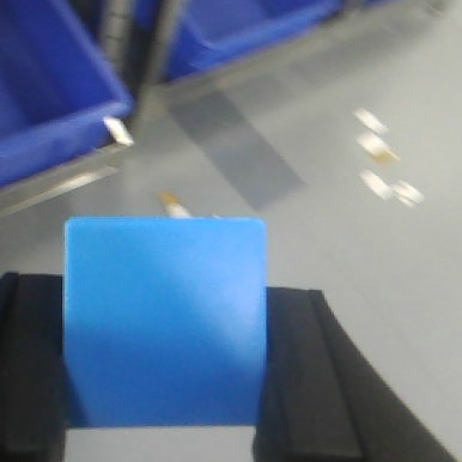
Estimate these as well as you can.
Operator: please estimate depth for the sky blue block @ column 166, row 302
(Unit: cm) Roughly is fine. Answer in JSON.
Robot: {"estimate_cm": 11}
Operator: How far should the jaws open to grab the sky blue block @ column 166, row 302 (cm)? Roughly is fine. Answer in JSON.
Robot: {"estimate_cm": 4}
